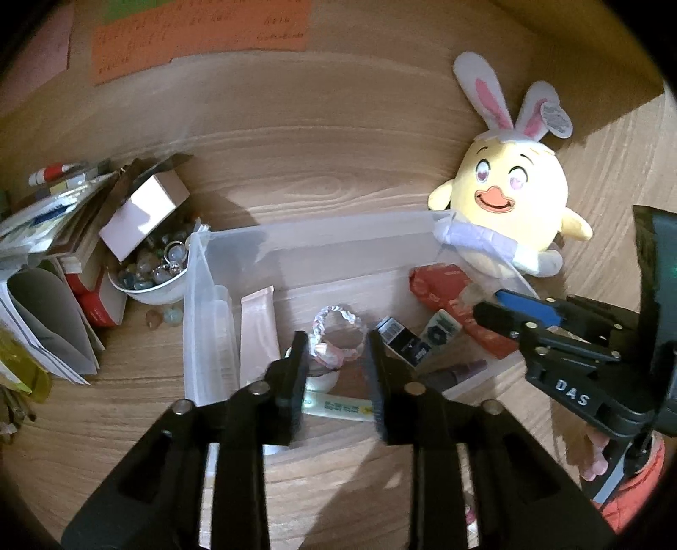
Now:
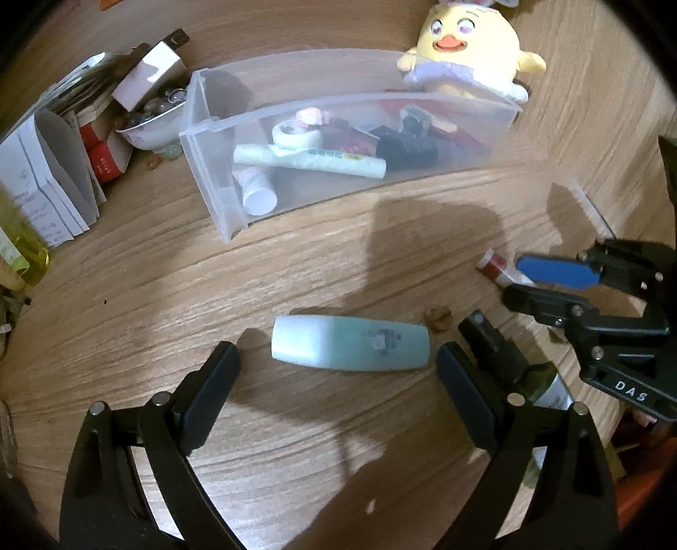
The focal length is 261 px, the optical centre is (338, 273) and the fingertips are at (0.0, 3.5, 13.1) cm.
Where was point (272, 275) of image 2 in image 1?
[285, 515]
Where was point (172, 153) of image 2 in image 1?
[173, 319]
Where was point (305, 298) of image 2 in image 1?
[314, 536]
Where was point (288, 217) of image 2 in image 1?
[300, 462]
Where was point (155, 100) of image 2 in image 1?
[149, 257]
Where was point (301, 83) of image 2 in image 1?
[324, 257]
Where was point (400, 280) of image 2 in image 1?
[394, 523]
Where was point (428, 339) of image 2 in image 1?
out of view
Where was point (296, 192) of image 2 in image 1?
[311, 440]
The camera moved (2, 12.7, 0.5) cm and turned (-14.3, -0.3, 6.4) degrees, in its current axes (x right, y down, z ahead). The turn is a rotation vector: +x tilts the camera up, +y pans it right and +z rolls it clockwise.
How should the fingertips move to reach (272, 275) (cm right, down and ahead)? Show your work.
Match in image 1: (285, 515)
Lens distortion: too large to triangulate
Depth ~ 14.1 cm
Right of the camera = (x - centre x) * depth / focal length = (272 - 338) * 14.1 / 261 = -3.6 cm
Down from the camera = (y - centre y) * depth / focal length = (275 - 273) * 14.1 / 261 = 0.1 cm
Offset = (right, down, depth) - fingertips = (-3.6, 0.1, 14.1) - (0.0, 3.5, 13.1) = (-3.6, -3.4, 1.0) cm
Between the fingers? no
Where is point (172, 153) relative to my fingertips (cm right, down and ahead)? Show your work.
Match in image 1: (173, 319)
Lens distortion: too large to triangulate
Depth ~ 20.2 cm
Right of the camera ~ -16.6 cm
Down from the camera ~ -12.1 cm
Offset = (right, down, depth) - fingertips = (-16.6, -12.1, 20.2) - (0.0, 3.5, 13.1) = (-16.6, -15.6, 7.1) cm
Between the fingers? no
